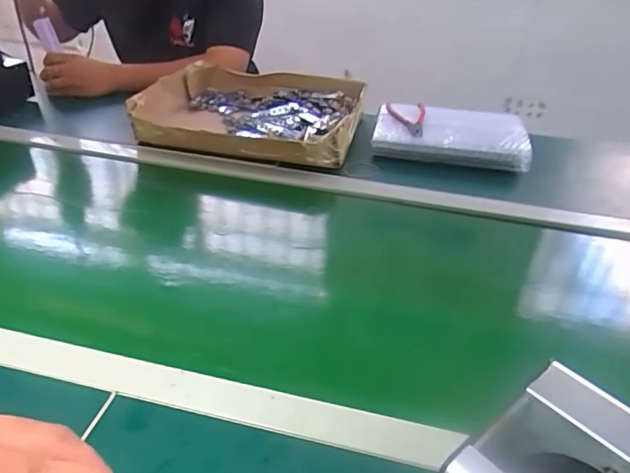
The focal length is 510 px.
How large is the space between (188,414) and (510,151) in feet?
2.23

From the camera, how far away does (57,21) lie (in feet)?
3.88

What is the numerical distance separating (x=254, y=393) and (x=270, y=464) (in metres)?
0.07

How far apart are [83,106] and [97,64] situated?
0.334 feet

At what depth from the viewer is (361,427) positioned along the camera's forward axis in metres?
0.46

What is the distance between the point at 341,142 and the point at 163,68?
48.2cm

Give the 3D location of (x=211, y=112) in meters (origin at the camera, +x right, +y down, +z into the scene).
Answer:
(-0.213, -0.255, 1.051)

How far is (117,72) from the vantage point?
3.608ft

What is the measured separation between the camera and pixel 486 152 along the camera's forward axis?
0.88 m

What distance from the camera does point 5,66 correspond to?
1025mm

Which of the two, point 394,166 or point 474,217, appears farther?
point 394,166

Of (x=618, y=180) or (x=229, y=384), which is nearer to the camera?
(x=229, y=384)

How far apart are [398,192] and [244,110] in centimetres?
41.6

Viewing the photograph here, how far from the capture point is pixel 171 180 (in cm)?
89.7

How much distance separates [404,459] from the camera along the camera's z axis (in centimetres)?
43.1

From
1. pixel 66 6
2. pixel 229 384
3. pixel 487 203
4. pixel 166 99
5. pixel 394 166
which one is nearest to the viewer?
pixel 229 384

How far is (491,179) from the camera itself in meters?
0.87

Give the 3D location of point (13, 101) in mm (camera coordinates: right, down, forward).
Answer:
(-606, -271, 1030)

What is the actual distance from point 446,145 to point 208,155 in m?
0.42

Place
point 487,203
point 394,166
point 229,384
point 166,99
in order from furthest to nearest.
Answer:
point 166,99
point 394,166
point 487,203
point 229,384

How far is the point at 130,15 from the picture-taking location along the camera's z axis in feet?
4.31

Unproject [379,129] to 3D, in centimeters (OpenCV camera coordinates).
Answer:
(11.8, -19.4, 92.9)

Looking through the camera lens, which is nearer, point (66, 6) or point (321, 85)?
point (321, 85)
